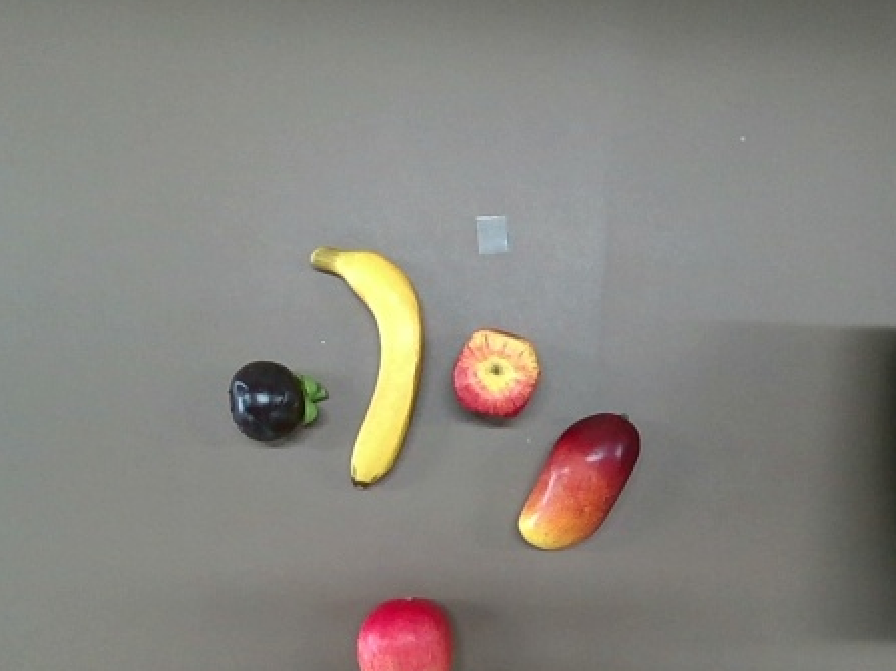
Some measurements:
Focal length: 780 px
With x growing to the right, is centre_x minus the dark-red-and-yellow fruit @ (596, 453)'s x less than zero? yes
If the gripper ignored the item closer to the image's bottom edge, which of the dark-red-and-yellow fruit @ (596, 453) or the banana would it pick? the banana
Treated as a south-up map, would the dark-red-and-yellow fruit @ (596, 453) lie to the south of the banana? no
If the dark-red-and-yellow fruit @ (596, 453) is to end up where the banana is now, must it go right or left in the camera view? left
